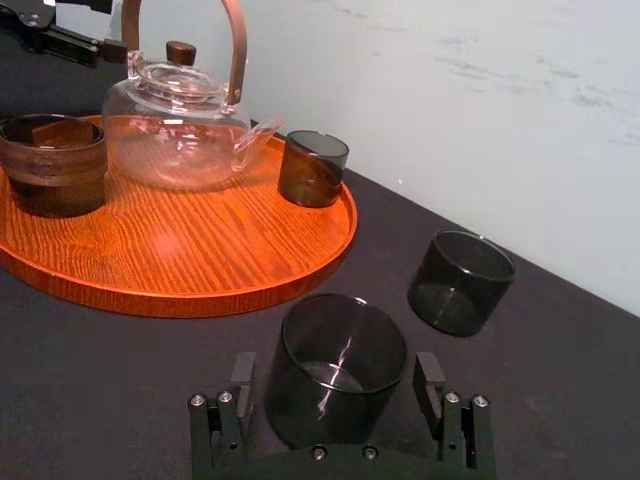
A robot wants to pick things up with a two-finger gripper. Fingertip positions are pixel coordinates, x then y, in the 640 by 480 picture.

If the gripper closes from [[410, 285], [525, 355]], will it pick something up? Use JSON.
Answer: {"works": false, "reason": "slips"}

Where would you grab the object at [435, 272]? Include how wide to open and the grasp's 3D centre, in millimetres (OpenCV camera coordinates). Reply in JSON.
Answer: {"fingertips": [[410, 256], [513, 309]], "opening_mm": 89, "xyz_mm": [111, 29, 318]}

